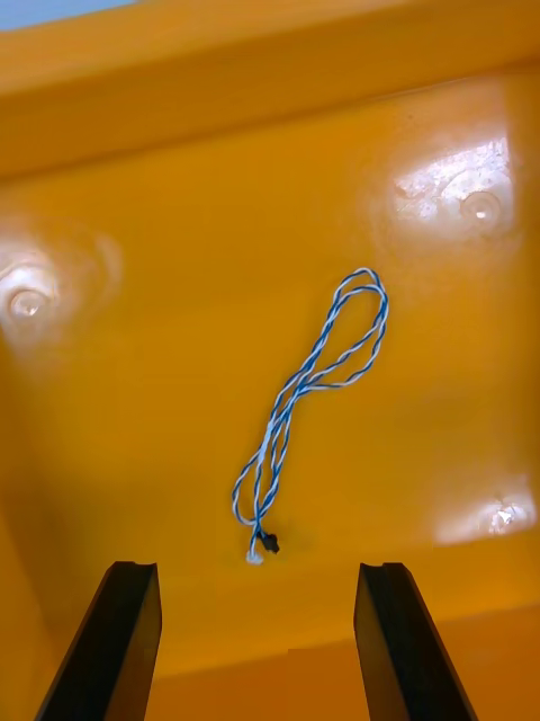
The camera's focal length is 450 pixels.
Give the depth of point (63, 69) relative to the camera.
Around 5.0 inches.
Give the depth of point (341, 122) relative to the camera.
Around 7.4 inches.
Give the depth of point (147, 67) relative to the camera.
Around 5.1 inches.
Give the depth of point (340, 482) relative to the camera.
Around 8.8 inches.
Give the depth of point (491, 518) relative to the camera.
Around 9.0 inches.
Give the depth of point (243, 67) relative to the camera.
Around 5.6 inches.
